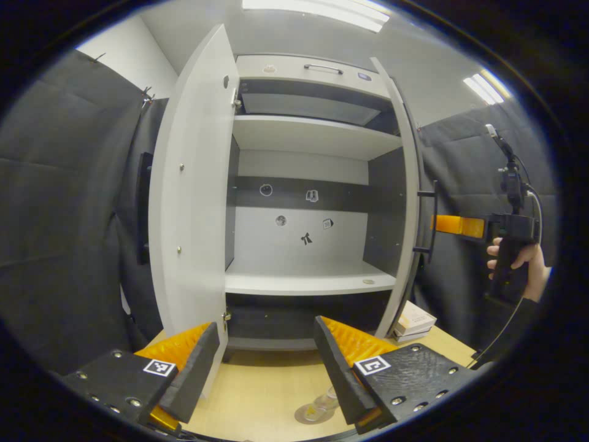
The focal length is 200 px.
**Question:** what depth is the surface at (181, 208) at
Tell me briefly.
**Answer:** The surface at (181, 208) sits about 197 millimeters away.

**Question:** what depth is the cabinet near (310, 184) at
Tell me briefly.
**Answer:** The cabinet near (310, 184) sits about 715 millimeters away.

**Question:** what depth is the surface at (126, 211) at
Tell me briefly.
**Answer:** The surface at (126, 211) sits about 711 millimeters away.

